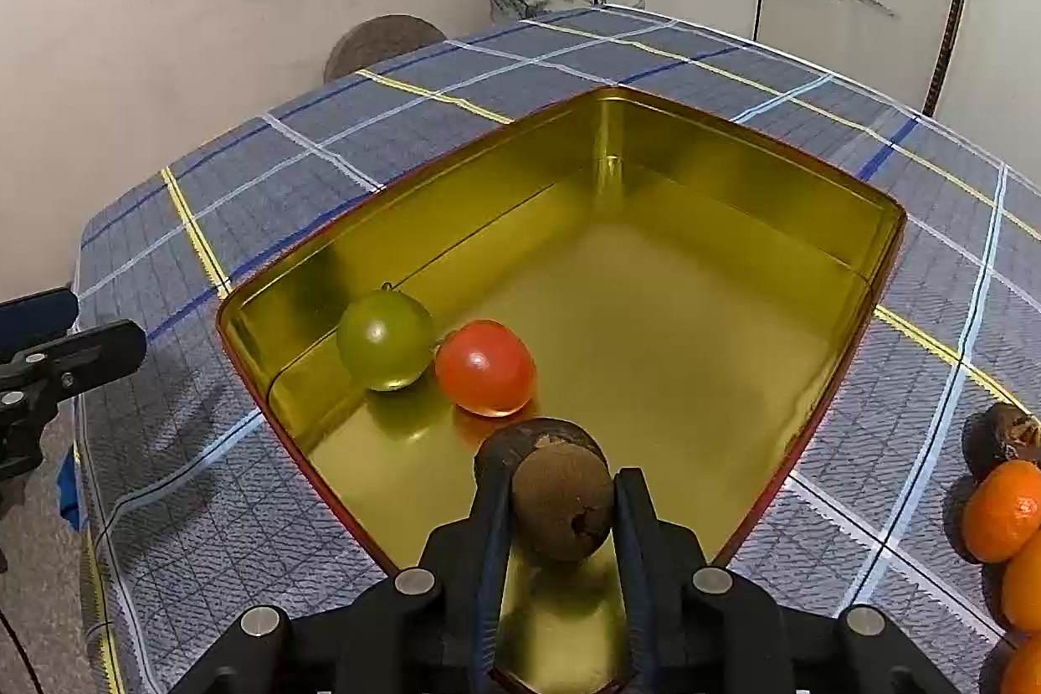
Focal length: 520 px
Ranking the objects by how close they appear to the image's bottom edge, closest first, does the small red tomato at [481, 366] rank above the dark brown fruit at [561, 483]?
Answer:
No.
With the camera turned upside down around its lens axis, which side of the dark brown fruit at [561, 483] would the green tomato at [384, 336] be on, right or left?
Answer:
Right.
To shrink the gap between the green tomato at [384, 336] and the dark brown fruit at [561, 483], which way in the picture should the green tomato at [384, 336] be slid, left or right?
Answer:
Right.
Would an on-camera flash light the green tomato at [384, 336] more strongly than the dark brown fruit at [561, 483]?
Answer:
No.
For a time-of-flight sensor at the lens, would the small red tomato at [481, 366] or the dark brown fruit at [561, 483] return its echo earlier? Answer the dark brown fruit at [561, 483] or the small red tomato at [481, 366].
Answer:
The dark brown fruit.
